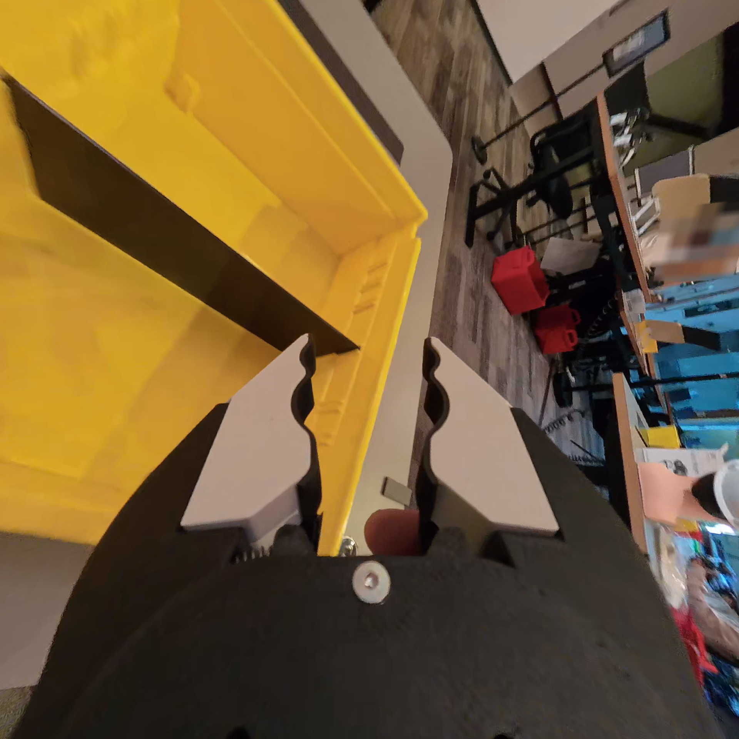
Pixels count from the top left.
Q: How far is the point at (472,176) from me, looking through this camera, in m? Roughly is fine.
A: 2.53 metres
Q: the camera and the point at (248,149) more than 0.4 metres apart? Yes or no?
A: no
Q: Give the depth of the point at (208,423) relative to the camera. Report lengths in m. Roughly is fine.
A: 0.09 metres
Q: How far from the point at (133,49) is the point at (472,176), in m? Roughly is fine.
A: 2.91 metres
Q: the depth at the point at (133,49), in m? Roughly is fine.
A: 0.18 metres
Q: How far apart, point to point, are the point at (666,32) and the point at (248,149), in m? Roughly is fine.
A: 3.11 metres
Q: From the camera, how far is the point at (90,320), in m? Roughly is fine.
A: 0.18 metres
